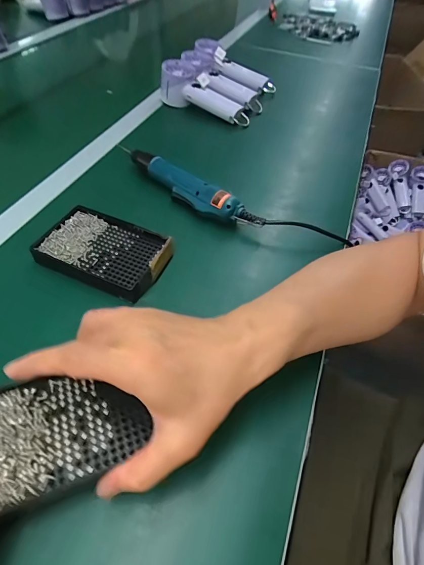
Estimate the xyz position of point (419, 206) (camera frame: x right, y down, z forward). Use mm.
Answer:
(696, -255, 1118)

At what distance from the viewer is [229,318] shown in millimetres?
265

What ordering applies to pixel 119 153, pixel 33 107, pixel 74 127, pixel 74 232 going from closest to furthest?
pixel 74 232
pixel 119 153
pixel 33 107
pixel 74 127

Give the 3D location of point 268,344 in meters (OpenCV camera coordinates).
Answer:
(0.042, 0.045, 0.243)

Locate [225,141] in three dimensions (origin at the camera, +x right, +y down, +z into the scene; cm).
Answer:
(2.8, -29.2, 69.0)

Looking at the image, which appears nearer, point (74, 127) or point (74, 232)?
point (74, 232)

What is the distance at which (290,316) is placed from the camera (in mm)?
260

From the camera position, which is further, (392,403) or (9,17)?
(9,17)

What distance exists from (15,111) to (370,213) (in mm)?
1318

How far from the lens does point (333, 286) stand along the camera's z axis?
0.30 m

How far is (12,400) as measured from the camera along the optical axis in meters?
0.25

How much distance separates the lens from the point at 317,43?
2.956ft

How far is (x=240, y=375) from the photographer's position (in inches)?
9.27

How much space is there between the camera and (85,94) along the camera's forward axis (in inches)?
50.17

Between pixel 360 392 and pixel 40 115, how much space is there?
1429 mm

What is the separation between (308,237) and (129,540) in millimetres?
360

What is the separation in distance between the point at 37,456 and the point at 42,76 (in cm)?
134.0

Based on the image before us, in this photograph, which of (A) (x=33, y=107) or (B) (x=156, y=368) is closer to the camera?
(B) (x=156, y=368)

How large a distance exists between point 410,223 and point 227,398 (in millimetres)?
1103

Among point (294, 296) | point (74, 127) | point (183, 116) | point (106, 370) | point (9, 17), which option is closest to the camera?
point (106, 370)

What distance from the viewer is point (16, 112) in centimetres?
122.8

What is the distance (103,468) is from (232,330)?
0.432ft

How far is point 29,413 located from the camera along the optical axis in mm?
249
